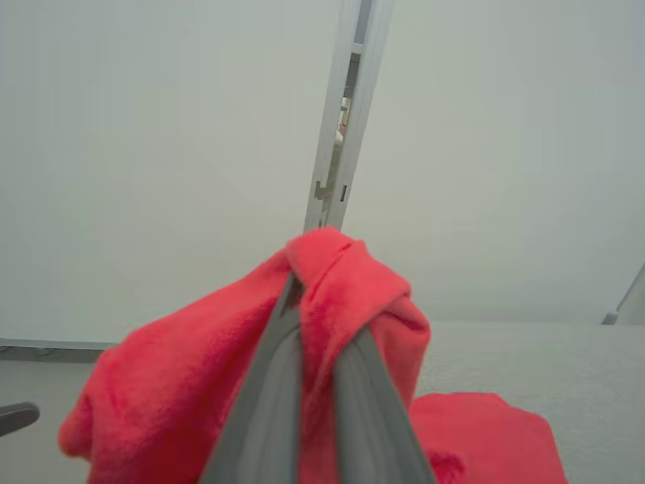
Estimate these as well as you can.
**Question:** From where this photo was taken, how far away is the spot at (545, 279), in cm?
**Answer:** 89.4 centimetres.

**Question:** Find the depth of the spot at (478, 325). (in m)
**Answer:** 0.555 metres.

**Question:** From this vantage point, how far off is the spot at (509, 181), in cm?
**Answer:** 75.3 centimetres.

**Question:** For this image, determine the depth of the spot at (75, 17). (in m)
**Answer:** 0.465 metres.

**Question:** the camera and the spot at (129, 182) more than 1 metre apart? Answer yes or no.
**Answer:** No.

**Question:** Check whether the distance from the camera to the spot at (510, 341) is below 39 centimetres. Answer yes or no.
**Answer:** No.

